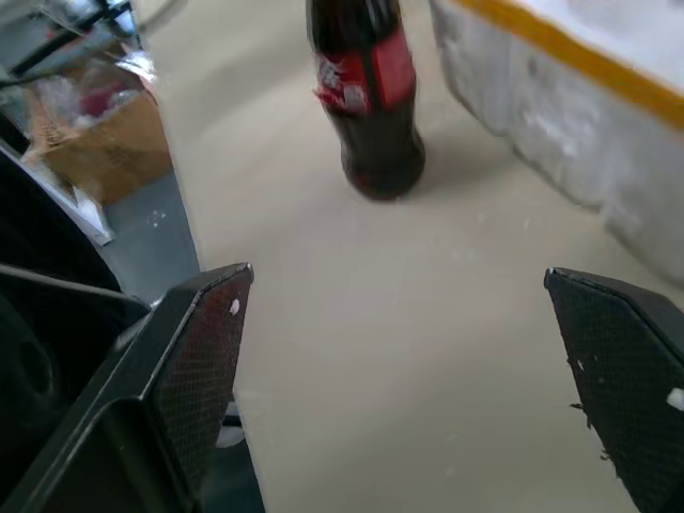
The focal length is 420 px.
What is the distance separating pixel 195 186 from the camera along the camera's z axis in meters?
0.356

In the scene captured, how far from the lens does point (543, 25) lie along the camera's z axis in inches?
6.46

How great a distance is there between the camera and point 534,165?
0.268m

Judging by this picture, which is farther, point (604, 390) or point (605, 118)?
point (605, 118)

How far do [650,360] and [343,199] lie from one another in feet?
0.825

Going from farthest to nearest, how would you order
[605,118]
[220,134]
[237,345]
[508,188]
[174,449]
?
[220,134] > [508,188] > [605,118] > [237,345] > [174,449]

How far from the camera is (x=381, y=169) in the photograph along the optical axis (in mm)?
275

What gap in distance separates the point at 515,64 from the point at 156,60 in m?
0.432

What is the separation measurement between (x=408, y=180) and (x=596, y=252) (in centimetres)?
12.3

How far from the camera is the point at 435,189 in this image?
29.0 cm

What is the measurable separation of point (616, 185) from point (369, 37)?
0.142 metres

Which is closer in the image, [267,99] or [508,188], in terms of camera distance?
[508,188]

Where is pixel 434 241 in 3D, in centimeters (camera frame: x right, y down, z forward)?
(6.2, -1.0, 26.9)

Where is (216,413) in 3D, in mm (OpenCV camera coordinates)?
(-22, 29, 77)

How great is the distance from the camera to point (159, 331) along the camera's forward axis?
0.066 metres

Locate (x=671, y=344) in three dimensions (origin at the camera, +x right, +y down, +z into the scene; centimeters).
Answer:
(5.0, 1.3, 6.2)

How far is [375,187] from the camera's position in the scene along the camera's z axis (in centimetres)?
28.6

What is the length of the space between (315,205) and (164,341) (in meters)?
0.251

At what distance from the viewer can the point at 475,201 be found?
27.6 cm

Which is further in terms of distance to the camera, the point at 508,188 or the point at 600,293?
the point at 508,188

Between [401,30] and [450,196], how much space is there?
10.9cm

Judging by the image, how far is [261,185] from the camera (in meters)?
0.335

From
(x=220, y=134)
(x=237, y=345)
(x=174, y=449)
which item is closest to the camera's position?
(x=174, y=449)
